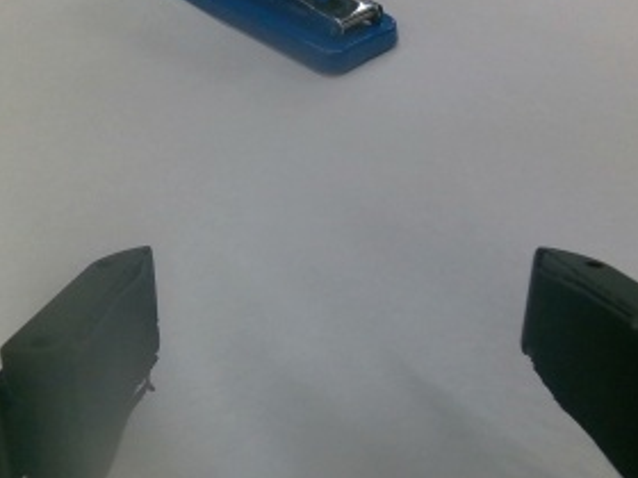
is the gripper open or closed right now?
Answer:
The gripper is open.
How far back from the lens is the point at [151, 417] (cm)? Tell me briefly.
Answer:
It's 12.2 cm away.
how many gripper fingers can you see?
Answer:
two
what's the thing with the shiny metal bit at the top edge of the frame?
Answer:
blue object, maybe a stapler
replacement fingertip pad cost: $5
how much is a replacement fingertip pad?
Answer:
$5
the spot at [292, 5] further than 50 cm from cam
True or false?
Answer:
False.
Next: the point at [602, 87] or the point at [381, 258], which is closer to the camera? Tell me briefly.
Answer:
Looks like the point at [381, 258].
